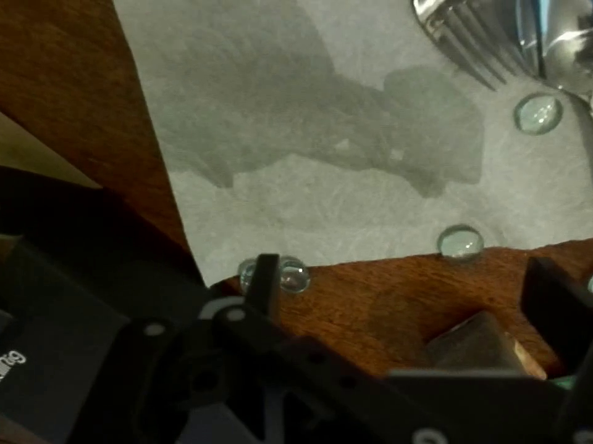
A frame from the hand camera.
Prompt: How far is the pebble from where the picture was taken in inches? A rough figure will do.
Response: 8

Prompt: I'm wondering whether the pebble is less wide than 2 inches.
Response: Yes.

